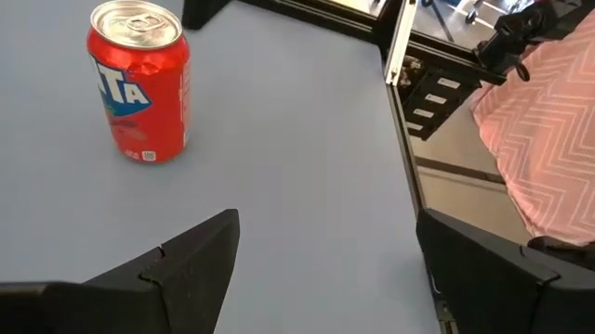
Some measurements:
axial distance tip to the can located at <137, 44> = 11.3cm
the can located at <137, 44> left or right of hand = left
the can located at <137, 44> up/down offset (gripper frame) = up by 6.6cm
